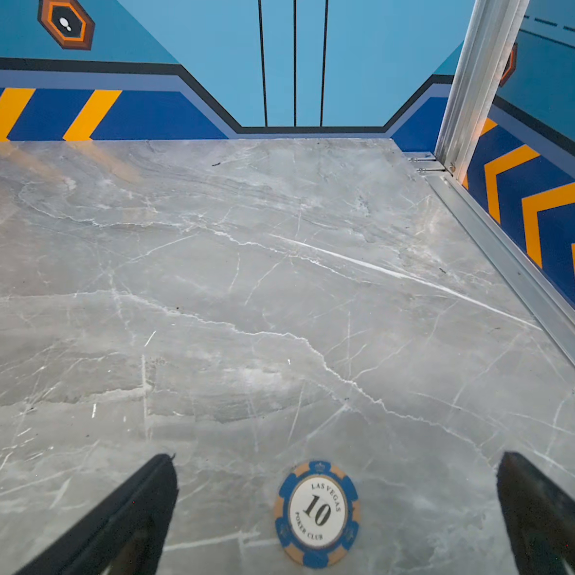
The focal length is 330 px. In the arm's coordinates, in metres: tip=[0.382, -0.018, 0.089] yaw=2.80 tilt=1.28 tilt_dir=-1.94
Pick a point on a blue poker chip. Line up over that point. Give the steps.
Blue poker chip: pixel (316, 513)
Going straight down, the gripper lands at: (317, 537)
Error right in the picture ≈ -0.001 m
Error up in the picture ≈ 0.008 m
Picture right, in the arm's axes = (cos(yaw), sin(yaw)) = (cos(2.80), sin(2.80)) = (-0.942, 0.335)
Picture up, in the arm's axes = (-sin(yaw), cos(yaw)) = (-0.335, -0.942)
Move = error right · picture right + error up · picture up = -0.001 · (-0.942, 0.335) + 0.008 · (-0.335, -0.942) = (-0.002, -0.008) m
New position = tip + move = (0.382, -0.018) + (-0.002, -0.008) = (0.380, -0.026) m
Distance to move = √((-0.002)² + (-0.008)²) = 0.008 m
Already lined up (within 0.02 m)? 0.008 < 0.02, so yes
